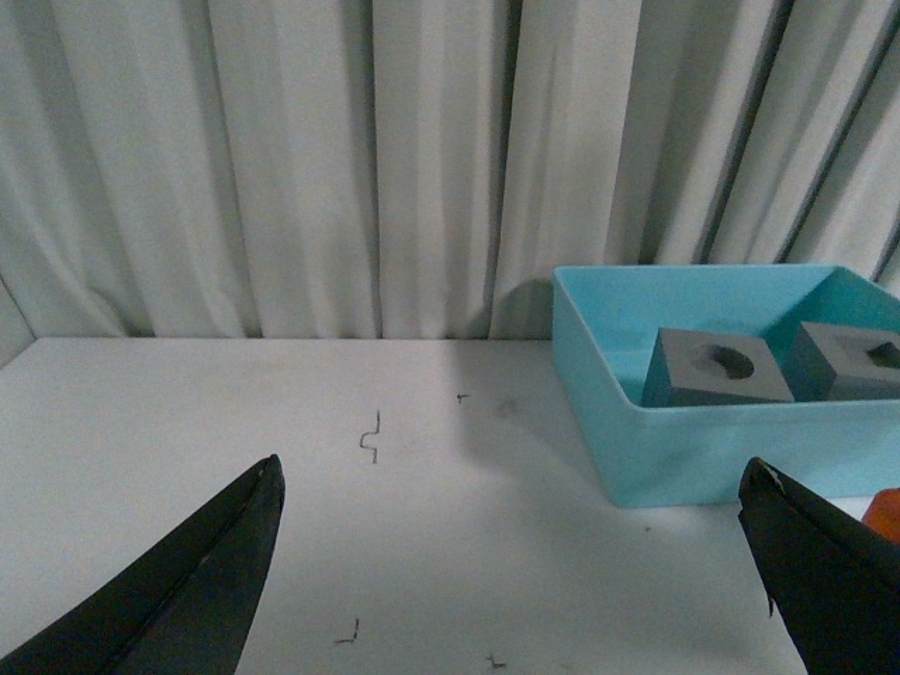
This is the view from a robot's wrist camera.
Relative to my fingers, the blue box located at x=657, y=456 is on my right.
Ignoring sideways offset, the blue box is ahead of the fingertips along the approach axis by 9 in.
